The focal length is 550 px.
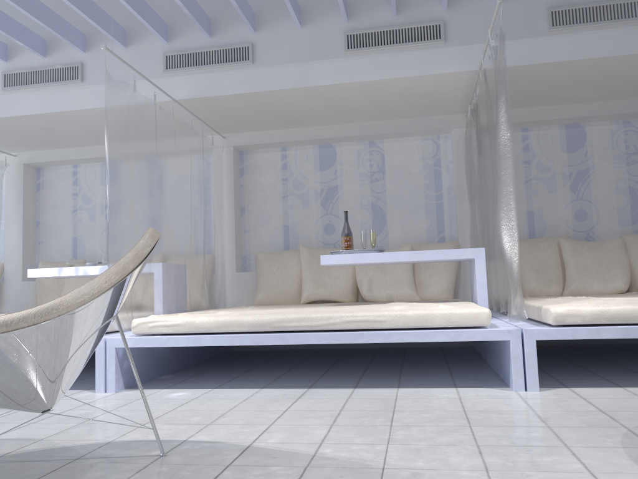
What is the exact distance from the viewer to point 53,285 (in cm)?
526

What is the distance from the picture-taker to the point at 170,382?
3.34 metres

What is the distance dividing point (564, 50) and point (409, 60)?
1.04 m

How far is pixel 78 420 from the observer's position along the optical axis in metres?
2.39

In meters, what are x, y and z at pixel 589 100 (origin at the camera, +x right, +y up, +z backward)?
(2.25, 1.15, -4.59)

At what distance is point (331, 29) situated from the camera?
4.04 meters

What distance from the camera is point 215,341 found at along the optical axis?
295 centimetres

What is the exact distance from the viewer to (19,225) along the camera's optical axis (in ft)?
18.1

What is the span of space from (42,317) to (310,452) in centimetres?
93

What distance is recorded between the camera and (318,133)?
198 inches

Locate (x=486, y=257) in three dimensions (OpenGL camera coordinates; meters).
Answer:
(1.10, -0.12, -3.62)

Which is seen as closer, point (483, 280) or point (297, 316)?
point (297, 316)

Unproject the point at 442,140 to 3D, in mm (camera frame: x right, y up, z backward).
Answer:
(1125, 899, -5028)

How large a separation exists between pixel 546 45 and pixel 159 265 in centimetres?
304

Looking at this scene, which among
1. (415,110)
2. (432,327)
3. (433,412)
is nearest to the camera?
(433,412)

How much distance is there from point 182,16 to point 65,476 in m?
3.58

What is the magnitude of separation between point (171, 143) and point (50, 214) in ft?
7.96

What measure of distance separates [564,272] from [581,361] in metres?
1.08

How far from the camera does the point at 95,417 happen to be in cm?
243

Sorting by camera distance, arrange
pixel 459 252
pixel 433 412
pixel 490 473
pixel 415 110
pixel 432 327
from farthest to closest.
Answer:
pixel 415 110 → pixel 459 252 → pixel 432 327 → pixel 433 412 → pixel 490 473

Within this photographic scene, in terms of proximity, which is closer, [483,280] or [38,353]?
[38,353]

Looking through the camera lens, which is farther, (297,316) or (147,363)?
(147,363)

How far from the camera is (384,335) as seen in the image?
280cm
